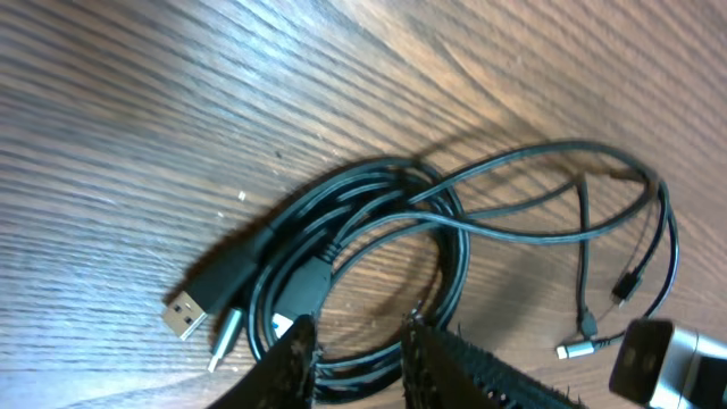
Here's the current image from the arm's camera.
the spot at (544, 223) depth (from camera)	23 cm
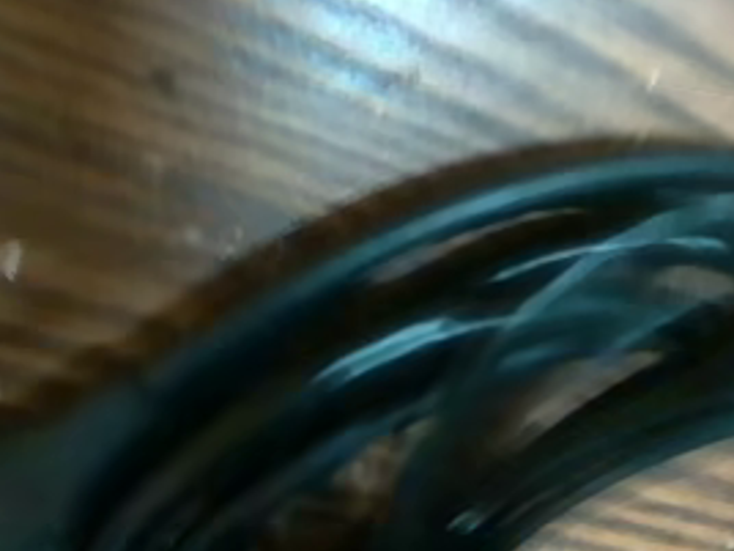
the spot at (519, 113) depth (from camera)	9 cm
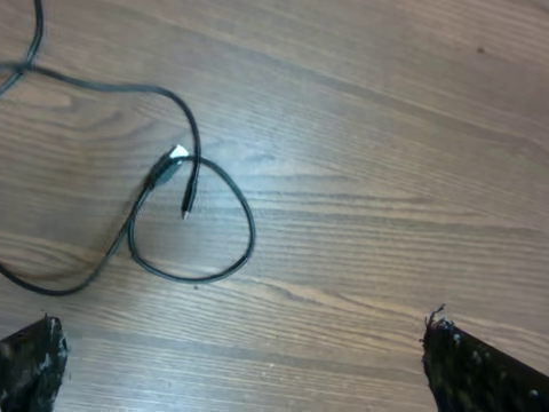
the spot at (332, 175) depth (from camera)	38 cm
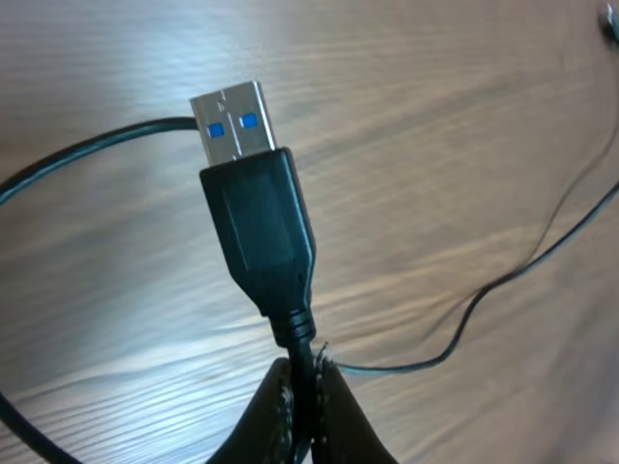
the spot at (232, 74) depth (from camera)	22 cm
